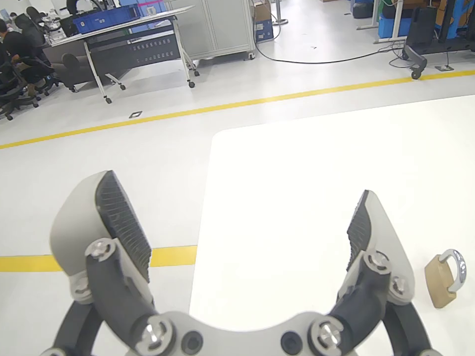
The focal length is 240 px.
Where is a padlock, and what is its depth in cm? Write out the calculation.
Pixel: (441, 282)
Opposite edges: (439, 254), (454, 299)
Apparent span = √((454 - 439)² + (299 - 254)²) = 47 px
Actual span ≈ 4.5 cm
Depth = focal length × actual span / apparent span = 240 × 4.5 / 47 = 23.0 cm
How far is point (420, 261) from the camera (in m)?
0.27
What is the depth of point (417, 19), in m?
1.88
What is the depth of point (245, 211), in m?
0.37
